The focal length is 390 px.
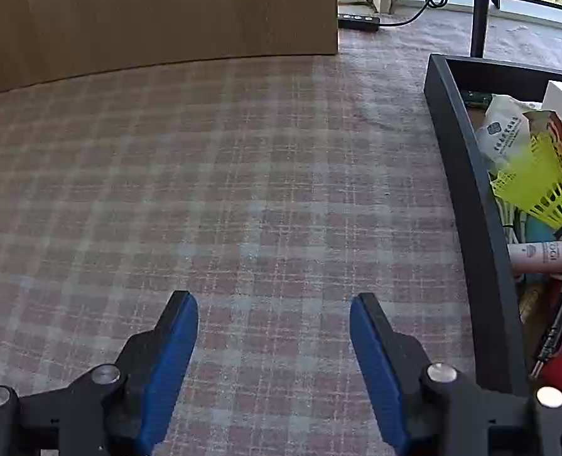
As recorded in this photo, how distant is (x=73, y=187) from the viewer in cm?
32.5

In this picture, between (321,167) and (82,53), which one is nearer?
(321,167)

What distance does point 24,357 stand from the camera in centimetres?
23.9

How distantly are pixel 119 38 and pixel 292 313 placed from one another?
1.205 ft

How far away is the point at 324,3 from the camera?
353mm

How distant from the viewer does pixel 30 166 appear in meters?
0.35

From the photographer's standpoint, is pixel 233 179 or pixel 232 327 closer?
pixel 232 327

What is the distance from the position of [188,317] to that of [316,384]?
5.78 inches

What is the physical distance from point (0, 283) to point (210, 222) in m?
0.20

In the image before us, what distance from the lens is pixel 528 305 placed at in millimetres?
224

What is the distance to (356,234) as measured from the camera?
279 mm

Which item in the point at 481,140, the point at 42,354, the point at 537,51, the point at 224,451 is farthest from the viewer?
the point at 537,51

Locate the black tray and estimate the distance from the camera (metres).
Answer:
(472, 171), 0.244 metres

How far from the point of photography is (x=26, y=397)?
0.226ft

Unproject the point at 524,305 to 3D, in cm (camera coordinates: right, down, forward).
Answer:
(16.6, 5.6, 22.5)

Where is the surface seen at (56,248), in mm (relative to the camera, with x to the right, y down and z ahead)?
(-190, 20, 290)

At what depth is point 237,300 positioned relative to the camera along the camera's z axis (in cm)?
25.9

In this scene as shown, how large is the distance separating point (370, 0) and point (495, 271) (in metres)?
0.41
